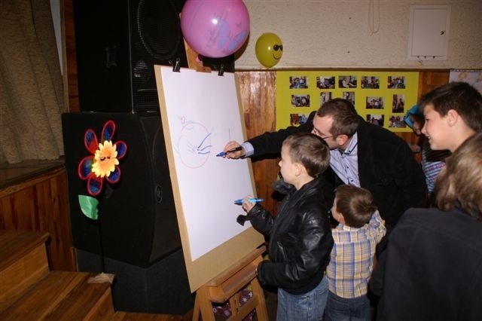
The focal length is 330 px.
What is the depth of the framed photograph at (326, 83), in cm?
290.0
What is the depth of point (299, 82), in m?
2.889
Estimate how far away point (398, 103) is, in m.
2.957
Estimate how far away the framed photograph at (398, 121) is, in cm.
299.4
